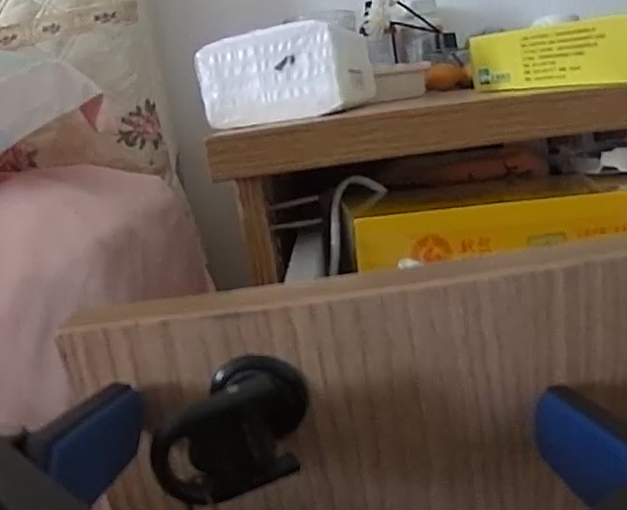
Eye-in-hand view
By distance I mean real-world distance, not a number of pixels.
Now find how far the point at (523, 362) is from the point at (246, 315).
About 6.3 centimeters apart.
What's the range from the camera to the point at (50, 460)?
Maybe 10.0 centimeters.
Would you say the point at (600, 403) lies more than 10 centimeters from where the camera is? (Y/N)
Y
How far off is the point at (246, 315) from whoever took this picture?
Around 14.4 centimeters.
